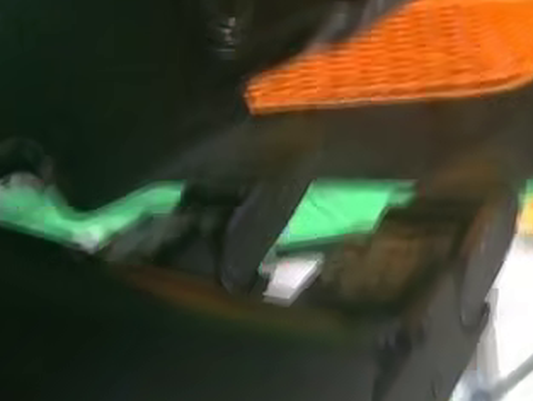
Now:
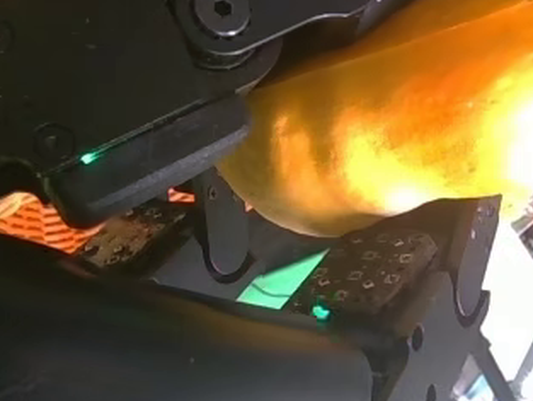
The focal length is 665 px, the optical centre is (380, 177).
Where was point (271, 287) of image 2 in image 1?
[319, 198]
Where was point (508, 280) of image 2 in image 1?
[524, 306]
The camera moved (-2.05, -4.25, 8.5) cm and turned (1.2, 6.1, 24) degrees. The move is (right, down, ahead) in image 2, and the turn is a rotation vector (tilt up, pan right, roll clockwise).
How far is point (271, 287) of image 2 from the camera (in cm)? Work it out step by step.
Match in image 1: (319, 198)
Lens distortion: small
Corrected for the turn = (319, 198) rotated by (-1.2, -6.1, -24) degrees = (266, 250)
Disparity in y = 250 - 287 = -37 px
Pixels from centre = 250 - 177 = 73 px
Depth = (focal length * move down - pixels from centre * move ahead) / disparity = (665 * (-4.25) - 73 * 8.5) / (-37) = (-2826.25 - 620.5) / (-37) = -3446.75 / (-37) = 93.2 cm
